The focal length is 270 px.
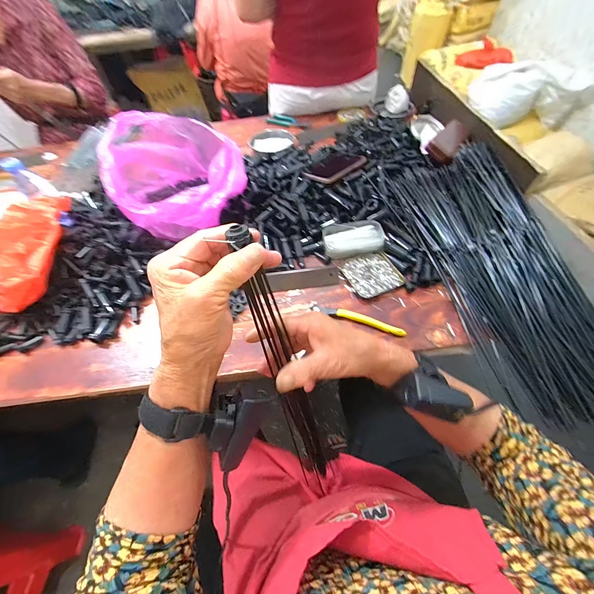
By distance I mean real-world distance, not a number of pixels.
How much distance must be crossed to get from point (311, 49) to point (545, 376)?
3.306ft

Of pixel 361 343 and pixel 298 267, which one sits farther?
pixel 298 267

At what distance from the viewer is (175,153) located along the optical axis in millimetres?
585

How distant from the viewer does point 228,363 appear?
46.0 cm

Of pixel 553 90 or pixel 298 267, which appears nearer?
pixel 298 267

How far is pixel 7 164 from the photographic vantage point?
1.829ft

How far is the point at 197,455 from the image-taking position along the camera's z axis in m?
0.233

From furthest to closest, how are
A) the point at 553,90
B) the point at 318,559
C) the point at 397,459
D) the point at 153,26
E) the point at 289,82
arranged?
the point at 153,26 → the point at 553,90 → the point at 289,82 → the point at 397,459 → the point at 318,559

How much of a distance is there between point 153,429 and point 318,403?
937mm

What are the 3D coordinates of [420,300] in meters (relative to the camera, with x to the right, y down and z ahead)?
(0.226, 0.006, 0.494)

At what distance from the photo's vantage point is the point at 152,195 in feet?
2.065

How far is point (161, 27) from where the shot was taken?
153.3cm

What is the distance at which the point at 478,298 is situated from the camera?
47.0 cm

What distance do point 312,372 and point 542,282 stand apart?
0.441 m

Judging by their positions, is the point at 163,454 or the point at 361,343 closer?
the point at 163,454

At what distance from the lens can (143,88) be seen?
6.335 ft

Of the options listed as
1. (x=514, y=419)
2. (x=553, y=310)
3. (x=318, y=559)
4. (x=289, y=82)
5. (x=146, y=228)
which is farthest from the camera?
(x=289, y=82)

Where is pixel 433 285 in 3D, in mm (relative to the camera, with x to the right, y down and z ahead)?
(256, -22, 507)

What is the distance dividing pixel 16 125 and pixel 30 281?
5.713ft

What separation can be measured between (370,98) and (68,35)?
1051 millimetres

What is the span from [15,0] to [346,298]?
4.547 ft

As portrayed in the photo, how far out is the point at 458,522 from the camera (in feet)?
0.844

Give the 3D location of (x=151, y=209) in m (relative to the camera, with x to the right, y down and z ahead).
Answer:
(-0.262, -0.158, 0.488)
